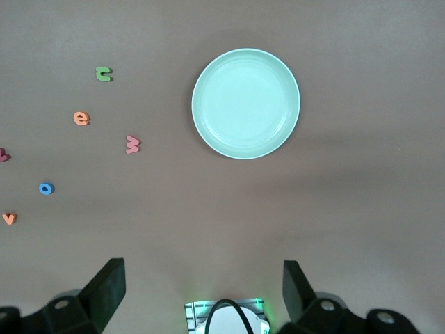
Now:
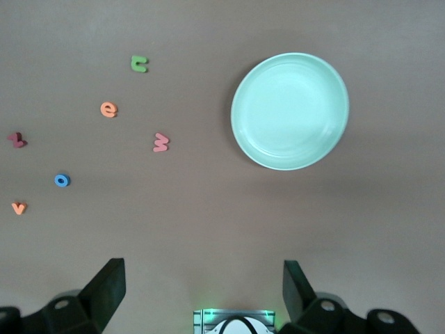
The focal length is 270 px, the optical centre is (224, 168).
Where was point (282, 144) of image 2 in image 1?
[245, 135]
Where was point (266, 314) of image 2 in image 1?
[255, 302]
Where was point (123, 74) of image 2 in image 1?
[90, 84]
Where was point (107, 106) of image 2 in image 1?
[79, 116]
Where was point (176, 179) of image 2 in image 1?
[151, 178]
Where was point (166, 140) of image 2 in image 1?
[137, 142]
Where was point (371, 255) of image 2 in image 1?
[348, 234]
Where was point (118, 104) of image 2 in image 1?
[89, 113]
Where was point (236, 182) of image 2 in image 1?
[207, 175]
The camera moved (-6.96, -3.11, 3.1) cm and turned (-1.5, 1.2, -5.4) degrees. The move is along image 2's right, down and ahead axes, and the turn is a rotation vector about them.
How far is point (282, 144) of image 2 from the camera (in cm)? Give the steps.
Same point in image 1: (245, 135)
Lens distortion: small
Without the rotation = (245, 135) rotated by (1.5, -1.2, 5.4) degrees = (243, 130)
Parallax in x = 243 - 282 = -39 px
Pixels from centre = 243 - 224 = 19 px
Depth = (focal length × move right - pixels from centre × move ahead) / parallax = (270 × (-6.96) - 19 × 3.1) / (-39) = (-1879.2 - 58.9) / (-39) = -1938.1 / (-39) = 49.7 cm
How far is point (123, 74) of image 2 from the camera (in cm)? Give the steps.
Same point in image 1: (90, 84)
Lens distortion: small
Without the rotation = (90, 84) rotated by (1.5, -1.2, 5.4) degrees = (91, 62)
Parallax in x = 91 - 123 = -32 px
Pixels from centre = 91 - 224 = -133 px
Depth = (focal length × move right - pixels from centre × move ahead) / parallax = (270 × (-6.96) - (-133) × 3.1) / (-32) = (-1879.2 - (-412.3)) / (-32) = -1466.9 / (-32) = 45.8 cm
